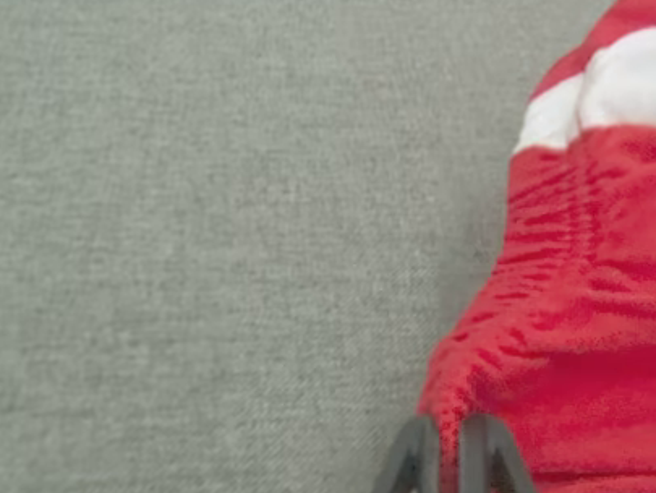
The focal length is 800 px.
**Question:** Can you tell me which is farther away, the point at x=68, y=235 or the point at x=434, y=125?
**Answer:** The point at x=434, y=125.

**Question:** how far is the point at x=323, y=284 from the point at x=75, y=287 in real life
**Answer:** 4.3 cm.

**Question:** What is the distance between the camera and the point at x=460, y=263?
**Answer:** 15.1 cm.

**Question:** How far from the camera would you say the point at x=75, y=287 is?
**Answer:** 14.5 cm.

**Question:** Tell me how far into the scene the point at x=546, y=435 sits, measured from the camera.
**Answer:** 11.6 cm.

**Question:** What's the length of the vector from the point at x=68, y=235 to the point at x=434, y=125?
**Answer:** 7.9 cm.

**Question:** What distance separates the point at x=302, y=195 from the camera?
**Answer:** 16.3 cm.

